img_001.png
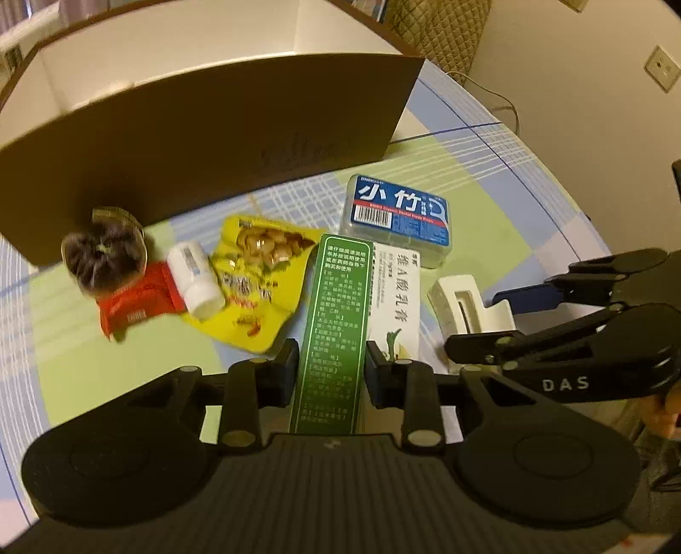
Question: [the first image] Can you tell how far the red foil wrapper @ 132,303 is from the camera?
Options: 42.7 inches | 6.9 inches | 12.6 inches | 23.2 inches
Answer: 6.9 inches

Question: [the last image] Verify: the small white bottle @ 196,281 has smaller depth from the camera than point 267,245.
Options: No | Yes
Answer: Yes

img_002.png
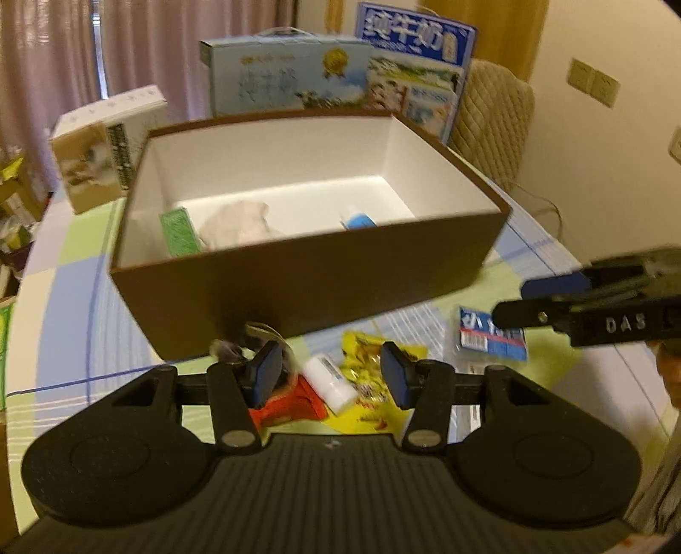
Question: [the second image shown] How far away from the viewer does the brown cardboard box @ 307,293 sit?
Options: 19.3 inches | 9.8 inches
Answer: 9.8 inches

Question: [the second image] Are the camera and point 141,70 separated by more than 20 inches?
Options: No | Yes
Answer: Yes

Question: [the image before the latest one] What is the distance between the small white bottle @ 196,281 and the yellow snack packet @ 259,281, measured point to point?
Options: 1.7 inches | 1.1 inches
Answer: 1.7 inches

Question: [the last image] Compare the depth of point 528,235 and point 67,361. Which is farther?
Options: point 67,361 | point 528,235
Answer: point 528,235

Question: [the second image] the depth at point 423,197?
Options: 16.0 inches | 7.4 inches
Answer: 16.0 inches

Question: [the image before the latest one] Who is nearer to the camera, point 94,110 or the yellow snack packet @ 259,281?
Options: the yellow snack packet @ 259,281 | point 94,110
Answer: point 94,110

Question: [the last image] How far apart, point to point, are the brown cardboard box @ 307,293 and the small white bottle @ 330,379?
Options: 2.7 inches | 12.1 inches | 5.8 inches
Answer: 2.7 inches

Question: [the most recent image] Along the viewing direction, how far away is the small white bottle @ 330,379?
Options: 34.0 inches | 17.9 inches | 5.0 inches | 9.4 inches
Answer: 9.4 inches

